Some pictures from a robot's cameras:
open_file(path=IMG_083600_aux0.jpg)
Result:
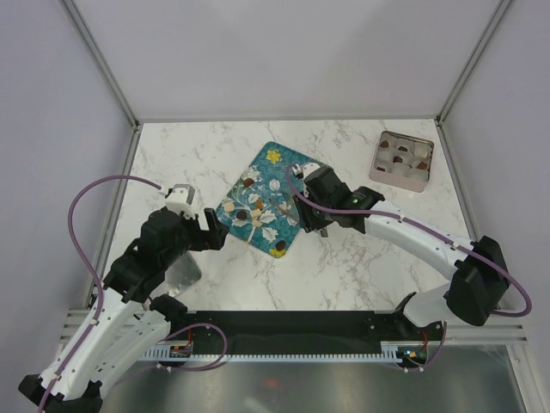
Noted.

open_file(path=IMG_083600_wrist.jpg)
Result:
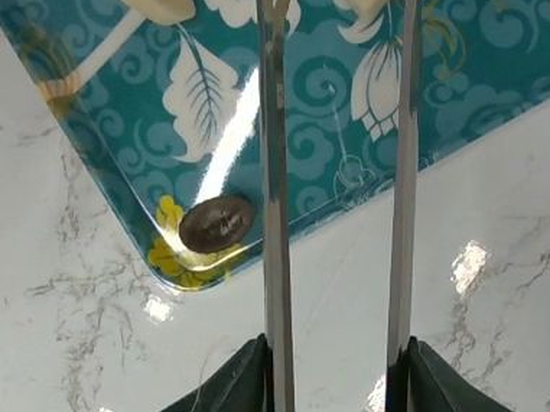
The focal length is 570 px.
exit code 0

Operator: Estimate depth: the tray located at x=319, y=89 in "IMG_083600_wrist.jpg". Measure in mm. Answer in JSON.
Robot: {"answer_mm": 258}
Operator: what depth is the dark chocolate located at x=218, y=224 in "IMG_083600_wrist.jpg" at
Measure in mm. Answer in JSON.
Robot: {"answer_mm": 259}
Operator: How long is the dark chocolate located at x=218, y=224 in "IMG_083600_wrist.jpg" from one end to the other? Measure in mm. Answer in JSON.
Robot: {"answer_mm": 38}
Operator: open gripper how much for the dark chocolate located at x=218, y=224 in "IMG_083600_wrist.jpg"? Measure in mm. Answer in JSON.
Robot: {"answer_mm": 24}
